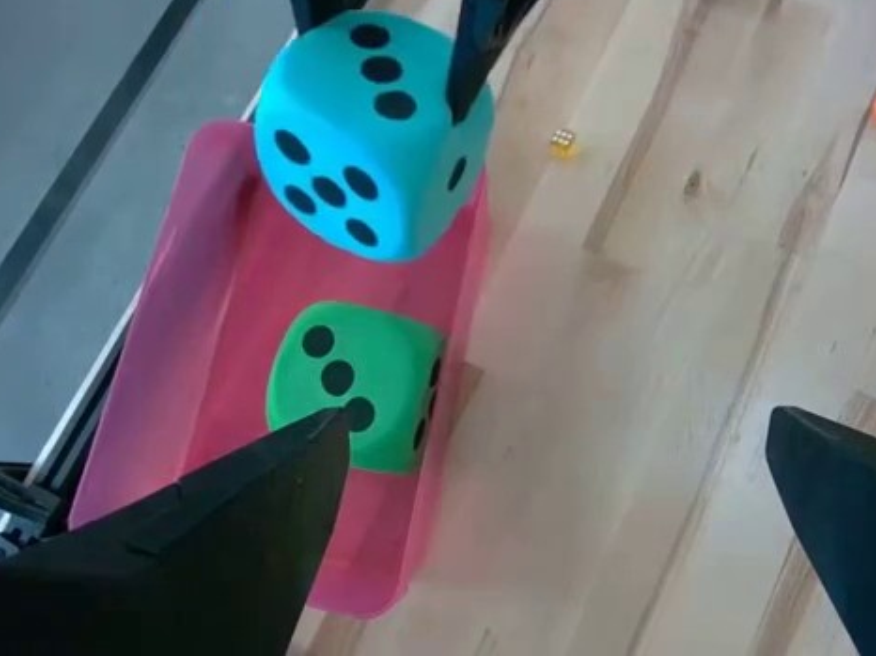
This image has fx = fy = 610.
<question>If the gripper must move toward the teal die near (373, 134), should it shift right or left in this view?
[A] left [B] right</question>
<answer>A</answer>
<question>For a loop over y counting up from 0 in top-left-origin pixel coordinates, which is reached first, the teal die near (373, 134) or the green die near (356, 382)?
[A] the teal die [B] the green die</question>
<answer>A</answer>
